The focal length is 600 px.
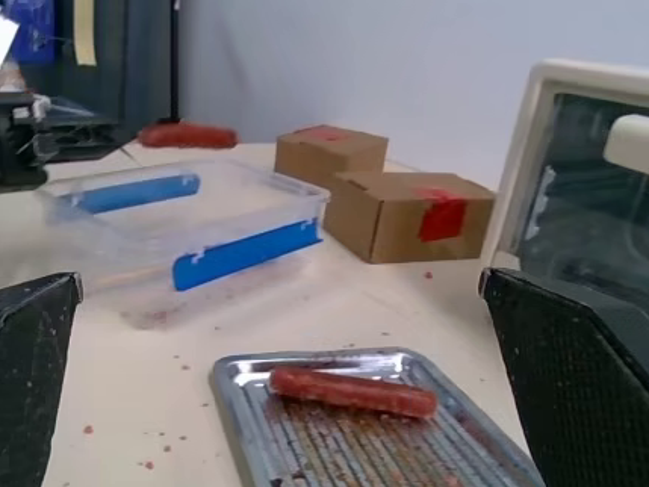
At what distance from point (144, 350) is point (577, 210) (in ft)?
0.973

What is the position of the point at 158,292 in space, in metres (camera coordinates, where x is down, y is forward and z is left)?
(0.036, 0.422, 0.121)

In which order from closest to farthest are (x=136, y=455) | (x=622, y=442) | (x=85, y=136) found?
(x=622, y=442), (x=136, y=455), (x=85, y=136)

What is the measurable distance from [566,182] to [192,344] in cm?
26.9

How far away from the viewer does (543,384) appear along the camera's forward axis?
0.281 ft

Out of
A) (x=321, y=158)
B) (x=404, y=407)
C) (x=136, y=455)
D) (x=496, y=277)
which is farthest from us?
(x=321, y=158)

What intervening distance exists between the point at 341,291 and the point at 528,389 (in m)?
0.396

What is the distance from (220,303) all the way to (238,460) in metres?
0.168

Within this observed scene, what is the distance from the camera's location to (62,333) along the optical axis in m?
0.087

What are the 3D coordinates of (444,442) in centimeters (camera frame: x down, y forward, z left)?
(10.3, 31.4, -6.1)

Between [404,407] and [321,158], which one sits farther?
[321,158]

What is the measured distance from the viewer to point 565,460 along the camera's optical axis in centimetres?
7.9

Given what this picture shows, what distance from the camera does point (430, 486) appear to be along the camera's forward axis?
280 mm

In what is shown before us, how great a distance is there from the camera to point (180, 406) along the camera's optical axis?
0.304 metres

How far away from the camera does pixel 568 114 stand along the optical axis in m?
0.407

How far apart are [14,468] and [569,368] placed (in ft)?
0.233

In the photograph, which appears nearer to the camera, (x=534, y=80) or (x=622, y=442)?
(x=622, y=442)

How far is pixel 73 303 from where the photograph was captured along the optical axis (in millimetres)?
94

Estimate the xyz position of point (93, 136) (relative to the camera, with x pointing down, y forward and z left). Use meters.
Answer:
(-0.075, 0.403, 0.162)

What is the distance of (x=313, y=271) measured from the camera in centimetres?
51.3

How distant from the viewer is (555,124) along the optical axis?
0.413 metres

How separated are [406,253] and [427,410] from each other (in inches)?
9.83

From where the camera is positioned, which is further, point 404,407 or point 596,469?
point 404,407
